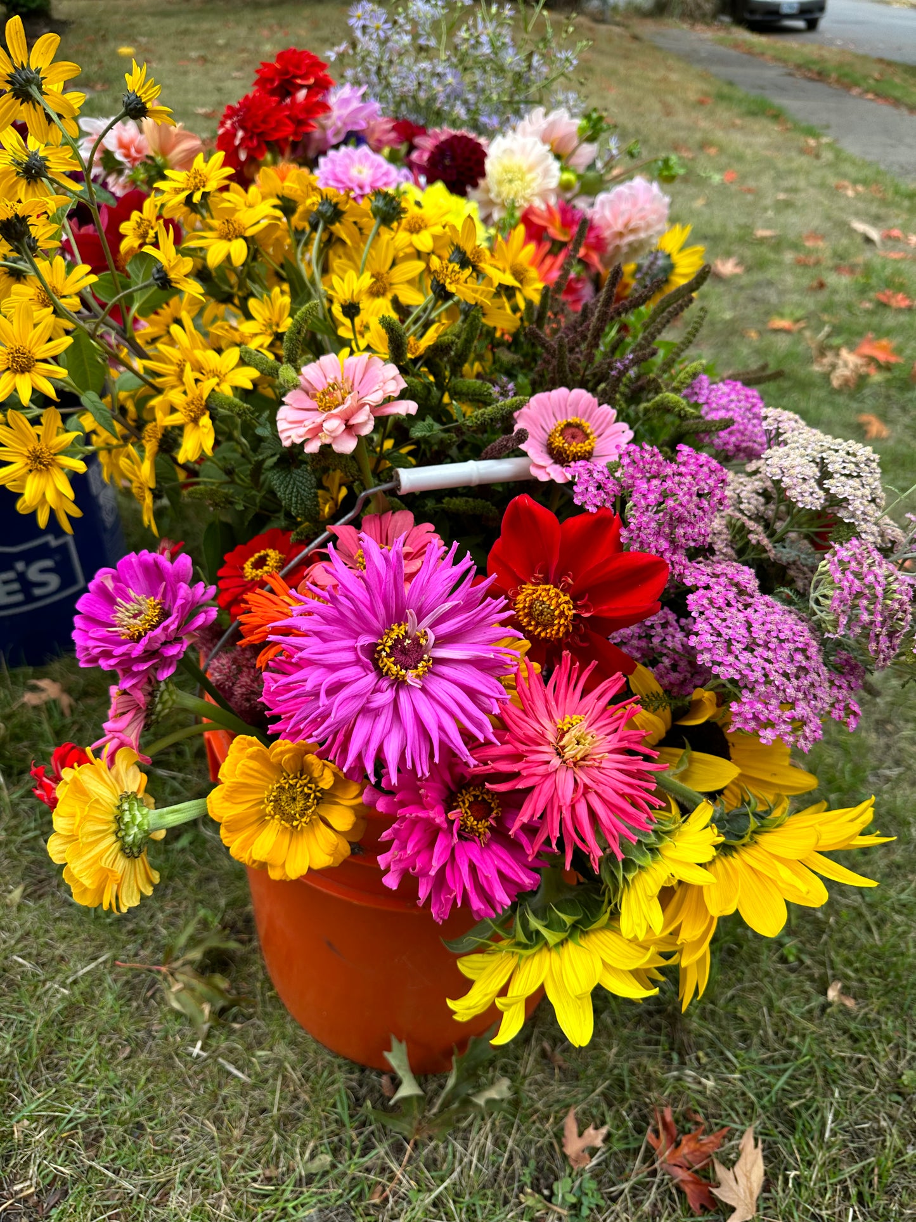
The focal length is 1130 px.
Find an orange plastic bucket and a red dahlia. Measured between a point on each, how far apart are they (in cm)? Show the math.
Orange plastic bucket: pixel (361, 957), depth ~ 78.1 cm
Red dahlia: pixel (573, 585), depth ~ 62.5 cm
Difference across the image ~ 28.6 cm
Depth difference = 78.1 - 62.5 = 15.6 cm
Straight-line distance = sqrt(difference across the image**2 + depth difference**2) = sqrt(28.6**2 + 15.6**2) = 32.6 cm
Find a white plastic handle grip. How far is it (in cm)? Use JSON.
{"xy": [463, 474], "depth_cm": 63.3}
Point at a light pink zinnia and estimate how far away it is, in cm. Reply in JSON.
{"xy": [573, 763], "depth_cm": 54.4}
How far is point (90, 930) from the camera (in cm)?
101.9
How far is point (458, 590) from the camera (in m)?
0.54
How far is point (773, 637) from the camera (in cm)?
59.4
